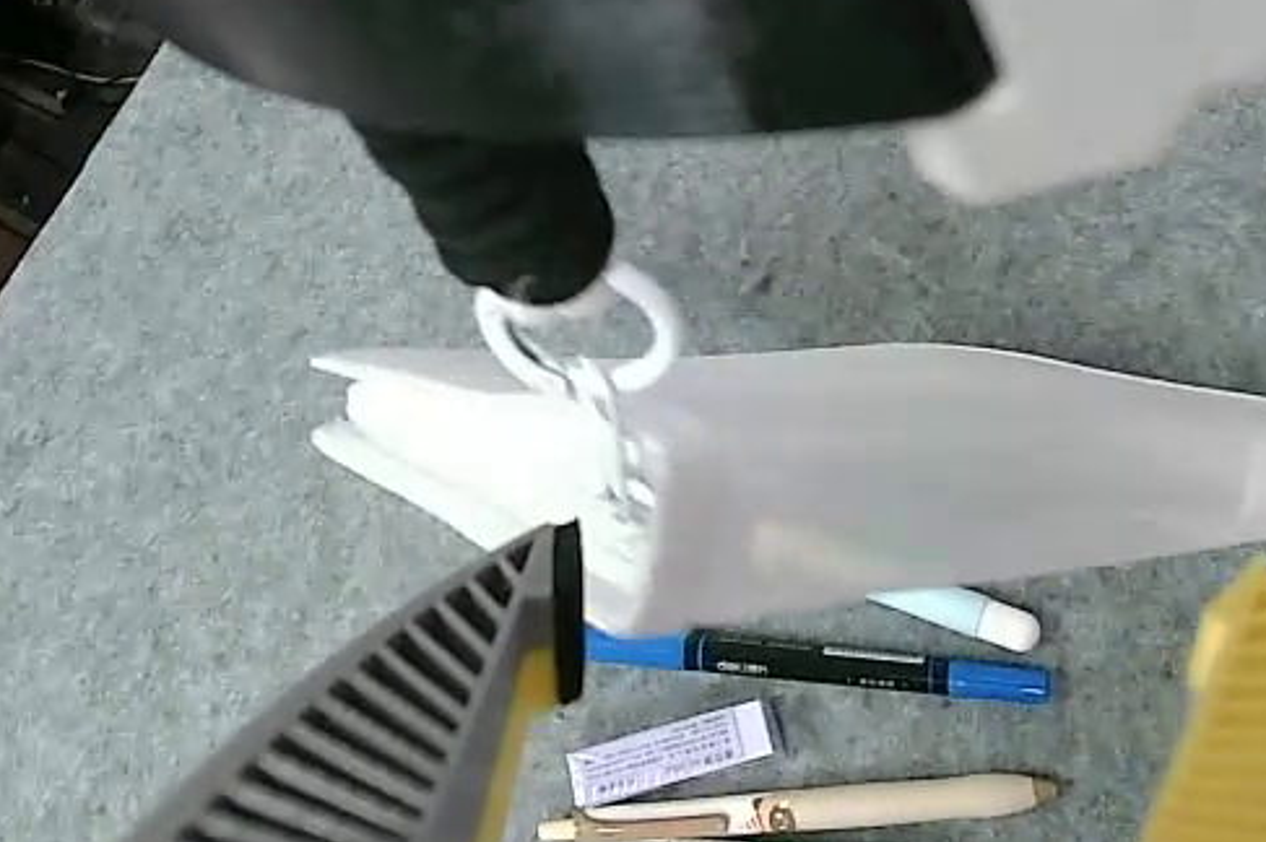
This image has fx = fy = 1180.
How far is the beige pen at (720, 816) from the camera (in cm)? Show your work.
Real size ≈ 14.3 cm
Endpoints: (538, 831), (1057, 790)
Size in the image = √((1057 - 538)² + (831 - 790)²) = 521 px
Depth = focal length × real size / size in the image = 1180 × 14.3 / 521 = 32.4 cm
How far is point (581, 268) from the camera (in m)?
0.109
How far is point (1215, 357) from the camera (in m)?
0.327
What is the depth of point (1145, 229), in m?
0.346
